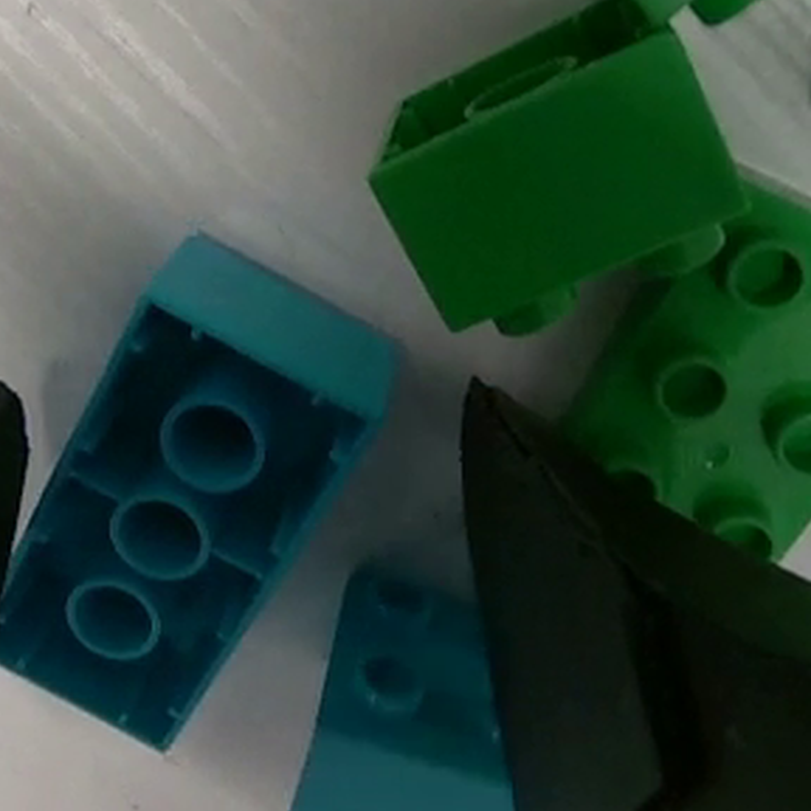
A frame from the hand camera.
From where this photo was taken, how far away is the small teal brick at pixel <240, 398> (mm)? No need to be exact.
about 131 mm

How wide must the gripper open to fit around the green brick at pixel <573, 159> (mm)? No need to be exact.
about 31 mm

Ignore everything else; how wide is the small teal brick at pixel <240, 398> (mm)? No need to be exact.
about 32 mm

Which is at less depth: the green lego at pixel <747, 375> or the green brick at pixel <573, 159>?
the green brick

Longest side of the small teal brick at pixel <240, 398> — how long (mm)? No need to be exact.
about 66 mm

